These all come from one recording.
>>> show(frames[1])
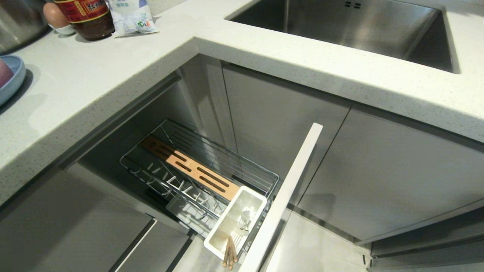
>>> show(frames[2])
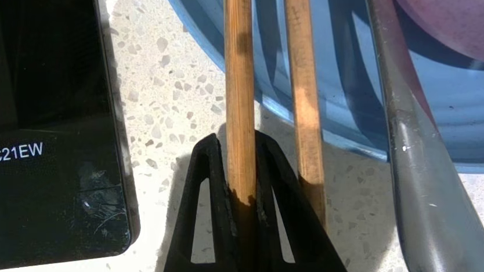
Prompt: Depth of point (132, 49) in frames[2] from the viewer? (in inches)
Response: Approximately 5.8 inches.

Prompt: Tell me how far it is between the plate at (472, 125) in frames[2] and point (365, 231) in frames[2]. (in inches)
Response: Approximately 2.0 inches.

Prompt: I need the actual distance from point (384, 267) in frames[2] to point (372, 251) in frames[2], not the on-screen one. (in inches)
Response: Approximately 0.3 inches.

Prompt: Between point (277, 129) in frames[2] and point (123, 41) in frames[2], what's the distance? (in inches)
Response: Approximately 2.7 inches.

